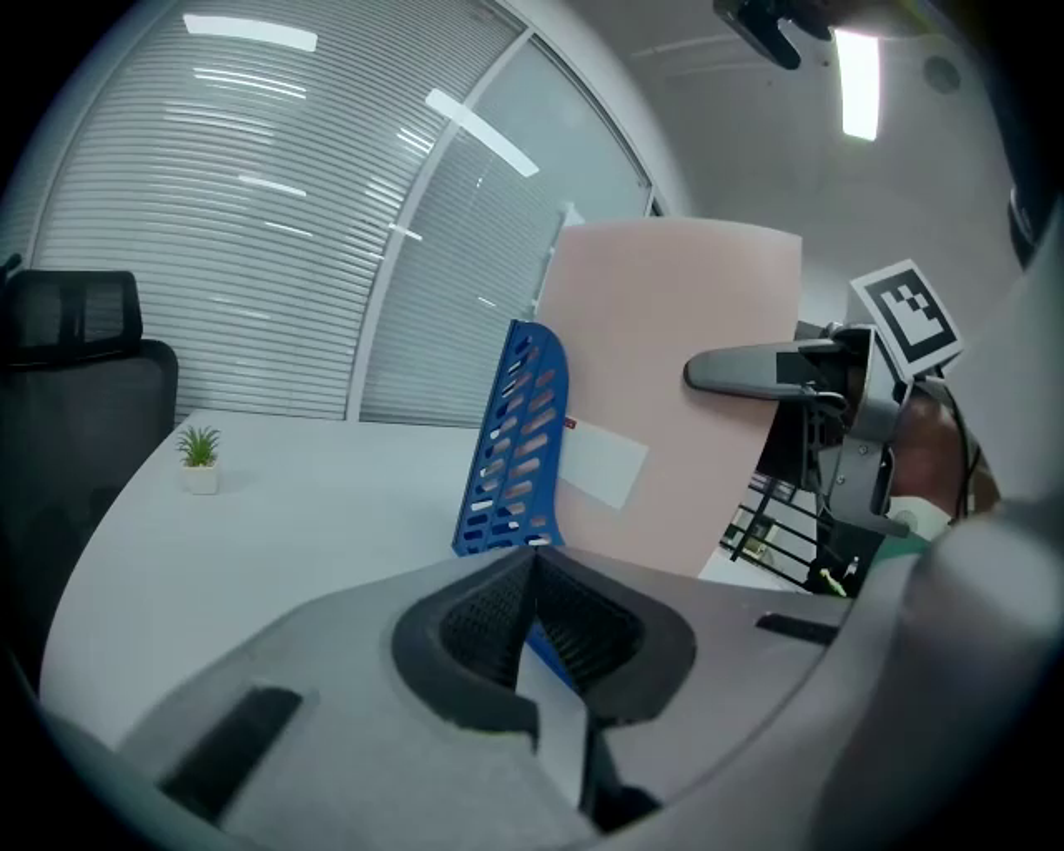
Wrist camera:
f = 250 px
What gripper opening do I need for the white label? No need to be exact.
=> Roughly 7 centimeters.
